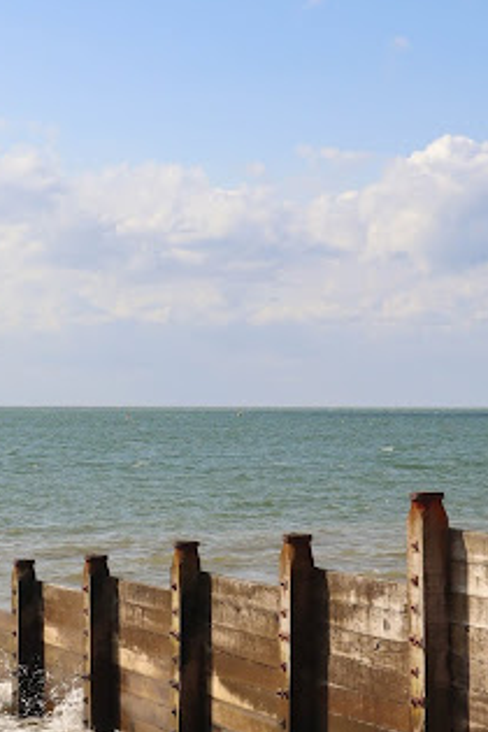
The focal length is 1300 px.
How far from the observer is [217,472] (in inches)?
2870

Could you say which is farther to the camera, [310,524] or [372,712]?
[310,524]

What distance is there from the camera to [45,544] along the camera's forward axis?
115ft

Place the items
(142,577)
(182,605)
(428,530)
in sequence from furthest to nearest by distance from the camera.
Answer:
(142,577) → (182,605) → (428,530)

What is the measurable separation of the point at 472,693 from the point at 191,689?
410 centimetres

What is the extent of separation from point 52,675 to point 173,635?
359 cm

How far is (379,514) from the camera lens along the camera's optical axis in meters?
44.1

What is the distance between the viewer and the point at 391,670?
35.0ft

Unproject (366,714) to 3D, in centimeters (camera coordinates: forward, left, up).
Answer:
(1098, -104, -298)

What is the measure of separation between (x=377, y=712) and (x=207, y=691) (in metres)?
2.79

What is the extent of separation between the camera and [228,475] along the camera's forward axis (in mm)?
70751

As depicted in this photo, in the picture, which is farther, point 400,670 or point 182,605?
point 182,605

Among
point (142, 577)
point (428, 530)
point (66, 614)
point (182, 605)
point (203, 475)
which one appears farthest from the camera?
point (203, 475)

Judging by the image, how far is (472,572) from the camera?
9981 mm

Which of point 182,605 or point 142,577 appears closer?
point 182,605

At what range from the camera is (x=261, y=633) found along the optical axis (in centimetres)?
1220

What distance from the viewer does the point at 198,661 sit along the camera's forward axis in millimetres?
13157

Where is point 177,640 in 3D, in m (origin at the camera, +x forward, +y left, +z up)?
(13.21, 0.68, -2.83)

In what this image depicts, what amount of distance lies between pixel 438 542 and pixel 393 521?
31.5 meters

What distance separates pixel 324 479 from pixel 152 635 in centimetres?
5225

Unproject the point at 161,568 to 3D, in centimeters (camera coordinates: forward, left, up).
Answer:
(2829, 182, -447)

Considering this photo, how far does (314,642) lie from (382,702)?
99cm

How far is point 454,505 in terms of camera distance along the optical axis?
4855 cm
